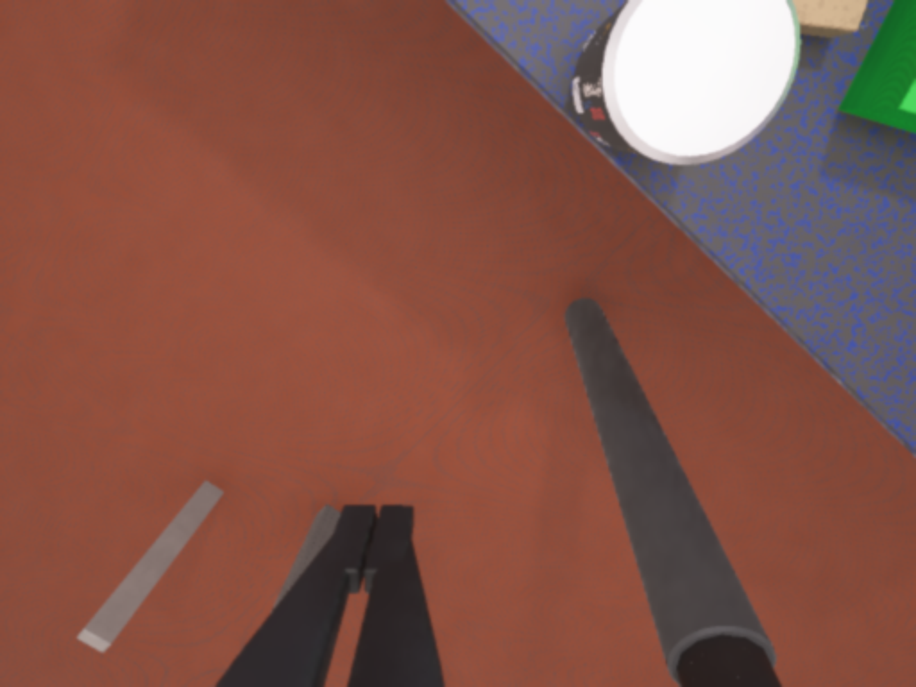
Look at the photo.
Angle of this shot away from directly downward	24 deg
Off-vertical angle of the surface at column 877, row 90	0 deg
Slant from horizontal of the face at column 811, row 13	1 deg
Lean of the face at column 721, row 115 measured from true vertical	90 deg
